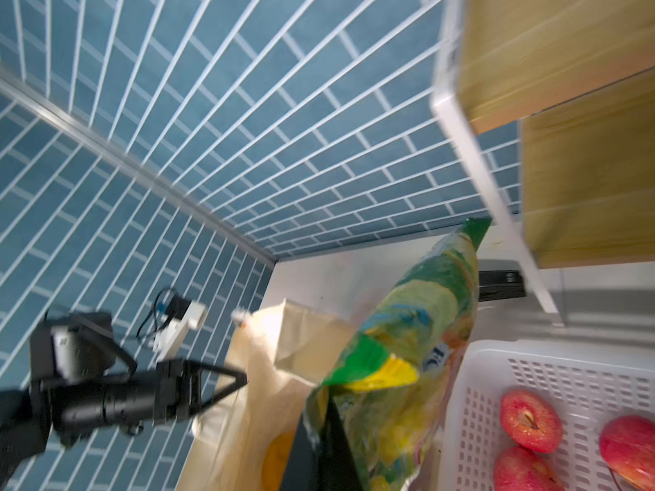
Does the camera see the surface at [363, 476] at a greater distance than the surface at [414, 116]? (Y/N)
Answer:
N
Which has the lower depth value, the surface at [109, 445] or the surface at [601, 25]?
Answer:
It looks like the surface at [601, 25] is nearer.
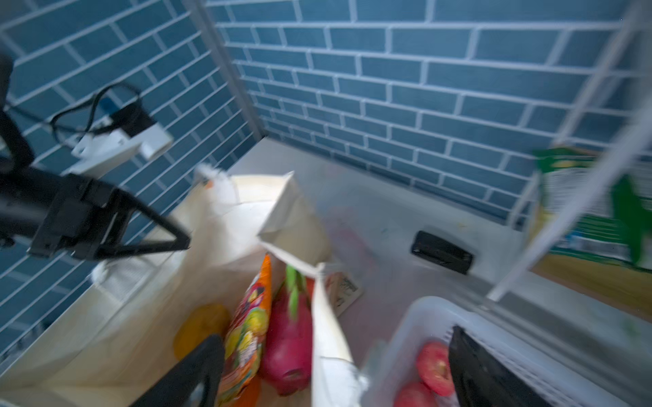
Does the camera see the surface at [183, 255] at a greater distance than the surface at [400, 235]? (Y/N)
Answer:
N
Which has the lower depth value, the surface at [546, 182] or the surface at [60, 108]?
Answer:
It looks like the surface at [546, 182] is nearer.
